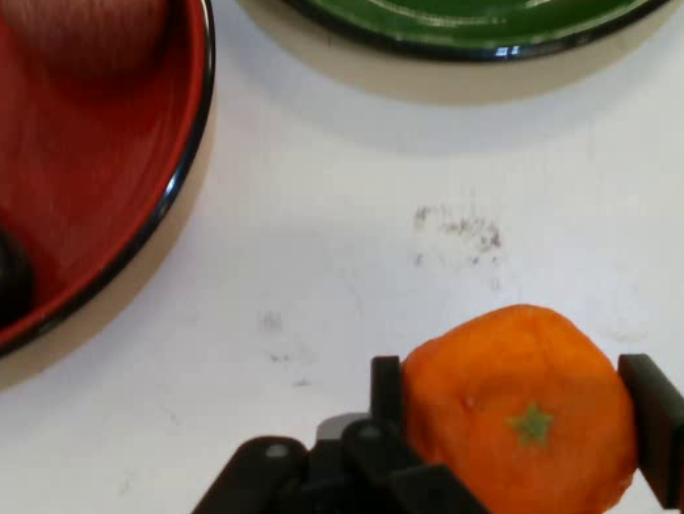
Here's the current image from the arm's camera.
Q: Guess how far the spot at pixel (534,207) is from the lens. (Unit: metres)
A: From the viewpoint of this photo, the spot at pixel (534,207) is 0.311m away.
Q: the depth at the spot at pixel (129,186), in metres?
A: Along the camera's viewing axis, the spot at pixel (129,186) is 0.321m out.
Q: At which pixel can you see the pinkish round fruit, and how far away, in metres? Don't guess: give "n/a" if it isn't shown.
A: (78,1), 0.289m
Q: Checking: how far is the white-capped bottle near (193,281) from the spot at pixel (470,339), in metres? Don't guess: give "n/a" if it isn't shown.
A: n/a
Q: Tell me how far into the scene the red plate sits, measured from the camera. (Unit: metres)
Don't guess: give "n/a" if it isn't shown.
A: The red plate appears at a camera distance of 0.286m.
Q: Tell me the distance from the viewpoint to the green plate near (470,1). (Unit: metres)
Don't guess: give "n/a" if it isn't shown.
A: The estimated depth of the green plate near (470,1) from the camera is 0.332m.
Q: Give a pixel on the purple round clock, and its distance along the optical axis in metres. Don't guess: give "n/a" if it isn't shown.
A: n/a
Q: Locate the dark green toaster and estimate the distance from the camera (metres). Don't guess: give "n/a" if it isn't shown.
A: n/a
